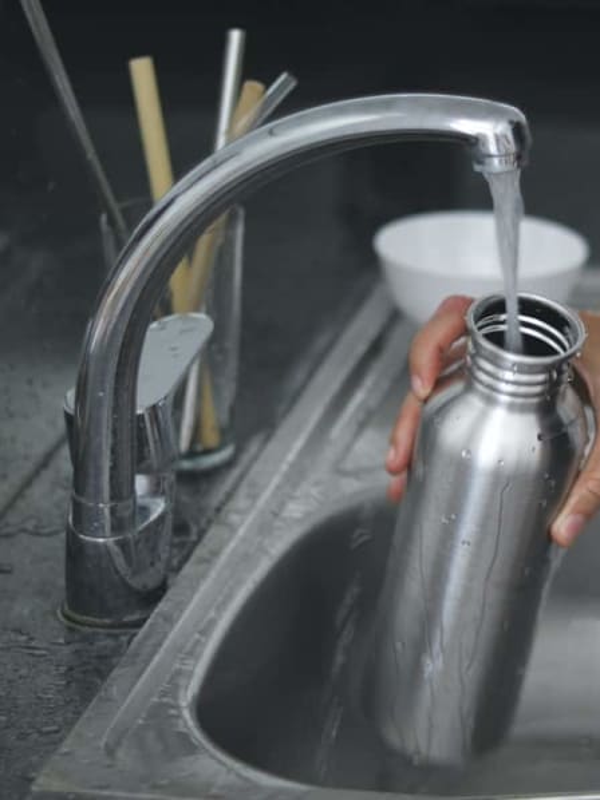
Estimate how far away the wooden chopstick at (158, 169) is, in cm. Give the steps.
Edge pixels: (140, 57), (183, 307)
True size ≈ 12.8 cm
Apparent size = sqrt((183 - 140)^2 + (307 - 57)^2) = 254 px
Focal length ≈ 3350 px
Depth = focal length * true size / apparent size = 3350 * 12.8 / 254 = 168.8 cm
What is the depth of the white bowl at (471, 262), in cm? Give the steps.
Edge pixels: (382, 274), (587, 243)
True size ≈ 12.4 cm
Apparent size = sqrt((587 - 382)^2 + (274 - 243)^2) = 207 px
Depth = focal length * true size / apparent size = 3350 * 12.4 / 207 = 200.7 cm
